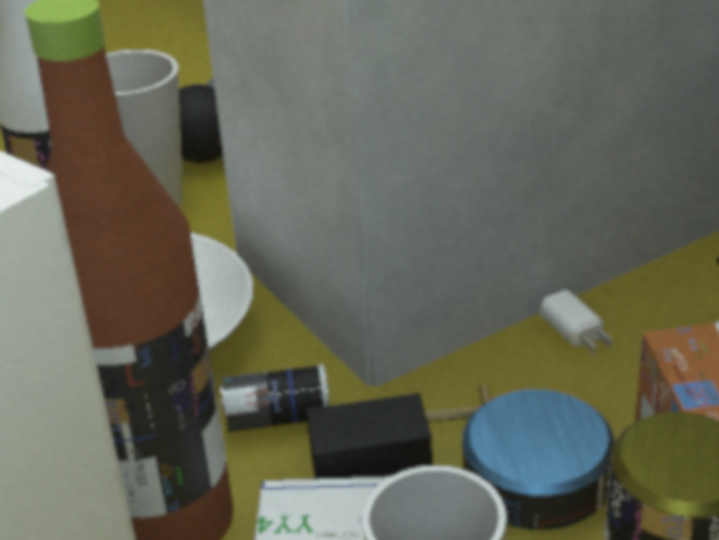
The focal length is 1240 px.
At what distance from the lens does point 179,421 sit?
61.8 cm

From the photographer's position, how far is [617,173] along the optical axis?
2.653ft

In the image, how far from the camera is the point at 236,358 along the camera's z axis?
2.659 ft

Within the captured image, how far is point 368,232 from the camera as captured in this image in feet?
2.34

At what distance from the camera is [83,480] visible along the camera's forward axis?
0.52m

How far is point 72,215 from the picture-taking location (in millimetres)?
555

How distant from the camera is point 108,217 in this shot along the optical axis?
555 millimetres

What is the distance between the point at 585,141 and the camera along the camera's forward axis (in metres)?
0.78
